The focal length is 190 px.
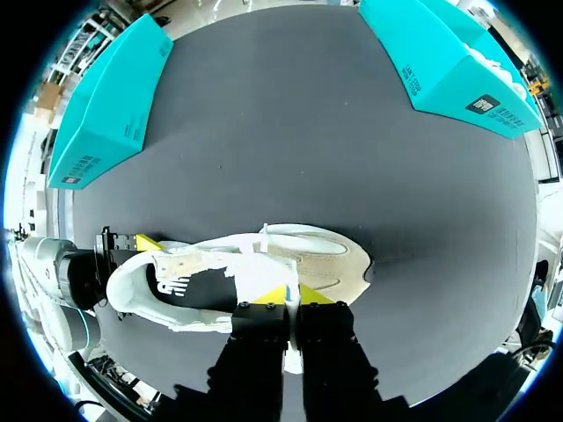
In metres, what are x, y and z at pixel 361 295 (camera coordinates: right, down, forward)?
(0.085, 0.098, 0.204)

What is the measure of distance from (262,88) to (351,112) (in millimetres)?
123

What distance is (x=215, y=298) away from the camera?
188 millimetres

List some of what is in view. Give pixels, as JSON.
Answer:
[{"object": "shoe", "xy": [265, 272]}]

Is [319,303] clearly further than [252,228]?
No

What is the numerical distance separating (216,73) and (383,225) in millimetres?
329

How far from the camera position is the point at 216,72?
0.684 feet

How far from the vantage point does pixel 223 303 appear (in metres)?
0.189

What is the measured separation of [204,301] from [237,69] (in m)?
0.325

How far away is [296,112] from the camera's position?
0.667 ft

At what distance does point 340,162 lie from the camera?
7.94 inches

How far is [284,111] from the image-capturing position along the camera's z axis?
20.4 centimetres

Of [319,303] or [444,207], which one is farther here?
[444,207]

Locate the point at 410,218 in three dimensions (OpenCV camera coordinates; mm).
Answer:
(145, 2, 197)

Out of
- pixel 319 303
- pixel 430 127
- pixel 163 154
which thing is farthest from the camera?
pixel 163 154

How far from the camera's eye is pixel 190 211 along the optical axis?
215 millimetres

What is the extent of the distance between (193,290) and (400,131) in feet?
1.073

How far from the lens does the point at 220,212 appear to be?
0.212 metres
